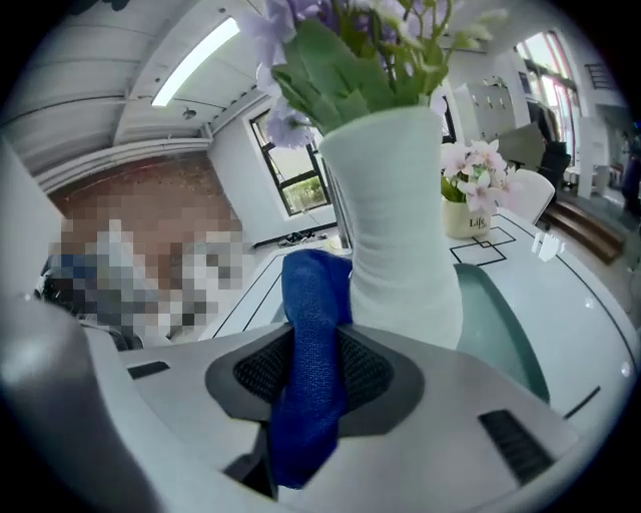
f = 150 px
closest to lens, the point at (x=268, y=353) or the point at (x=218, y=169)	The point at (x=268, y=353).
camera-nearest of the point at (x=447, y=164) and the point at (x=312, y=393)	The point at (x=312, y=393).
3D dist the point at (x=447, y=164) to the point at (x=268, y=353)	14.6 inches.
depth to the point at (x=403, y=357)	2.4 inches.
the point at (x=231, y=132) depth (from camera)	89.5 inches.
the point at (x=224, y=167) observed depth	105.5 inches.
